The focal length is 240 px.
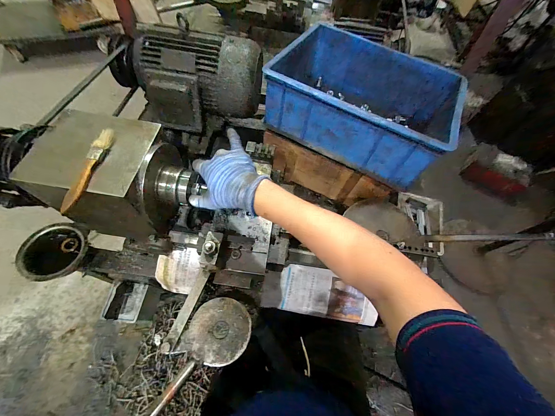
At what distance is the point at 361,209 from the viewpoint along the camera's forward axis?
55.5 centimetres

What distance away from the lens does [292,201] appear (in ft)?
1.045

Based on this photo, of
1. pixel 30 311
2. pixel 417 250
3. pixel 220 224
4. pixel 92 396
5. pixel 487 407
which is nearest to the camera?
pixel 487 407

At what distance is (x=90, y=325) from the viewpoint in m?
1.171

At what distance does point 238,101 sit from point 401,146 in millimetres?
403

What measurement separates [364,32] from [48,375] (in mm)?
1899

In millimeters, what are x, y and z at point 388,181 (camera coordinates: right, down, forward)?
(253, -60, 544)

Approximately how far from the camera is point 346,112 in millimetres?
464

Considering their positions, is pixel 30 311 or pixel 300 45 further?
pixel 30 311

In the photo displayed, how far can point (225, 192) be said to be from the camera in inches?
13.54

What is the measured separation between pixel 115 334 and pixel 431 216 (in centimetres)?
142.0

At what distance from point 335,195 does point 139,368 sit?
1.150 m

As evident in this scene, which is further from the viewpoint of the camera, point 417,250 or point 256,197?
point 417,250

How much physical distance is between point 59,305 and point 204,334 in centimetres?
129.6

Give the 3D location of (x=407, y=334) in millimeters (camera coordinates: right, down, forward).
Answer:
(116, 113, 213)

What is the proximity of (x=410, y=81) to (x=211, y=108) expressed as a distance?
0.519 metres

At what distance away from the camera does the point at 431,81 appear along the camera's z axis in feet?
1.926

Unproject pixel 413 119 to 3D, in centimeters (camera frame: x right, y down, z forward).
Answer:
(37.3, -24.4, 65.7)

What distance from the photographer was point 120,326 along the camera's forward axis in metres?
1.147

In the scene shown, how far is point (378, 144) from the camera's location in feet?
1.598

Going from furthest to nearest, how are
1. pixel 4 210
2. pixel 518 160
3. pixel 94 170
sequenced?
1. pixel 518 160
2. pixel 4 210
3. pixel 94 170

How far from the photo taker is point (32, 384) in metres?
1.046
